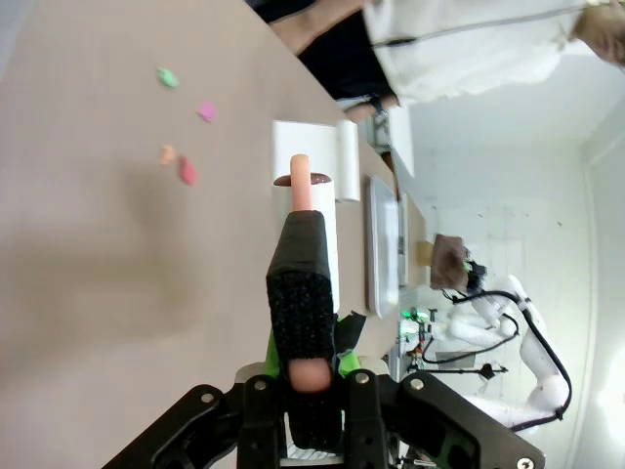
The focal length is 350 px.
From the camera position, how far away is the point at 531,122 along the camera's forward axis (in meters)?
3.061

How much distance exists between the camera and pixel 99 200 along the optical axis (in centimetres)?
21.3

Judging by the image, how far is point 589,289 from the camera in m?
3.257

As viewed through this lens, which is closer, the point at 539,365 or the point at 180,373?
the point at 180,373

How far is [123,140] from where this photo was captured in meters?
0.230

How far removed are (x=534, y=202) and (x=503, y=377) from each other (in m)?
2.083

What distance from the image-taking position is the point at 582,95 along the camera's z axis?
90.80 inches

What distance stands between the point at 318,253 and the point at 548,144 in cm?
451.6

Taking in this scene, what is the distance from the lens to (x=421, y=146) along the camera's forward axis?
414.0 centimetres

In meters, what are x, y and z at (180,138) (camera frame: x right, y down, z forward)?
(-0.124, -0.102, 0.288)

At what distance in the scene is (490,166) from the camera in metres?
3.897

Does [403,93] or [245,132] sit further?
[403,93]

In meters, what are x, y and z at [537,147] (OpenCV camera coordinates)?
(2.674, -1.290, 3.620)

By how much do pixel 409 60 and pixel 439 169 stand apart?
3.727m

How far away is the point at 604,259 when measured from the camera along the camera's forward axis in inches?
115.08

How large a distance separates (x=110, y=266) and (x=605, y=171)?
415.1 centimetres

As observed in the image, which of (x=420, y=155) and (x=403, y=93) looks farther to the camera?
(x=420, y=155)
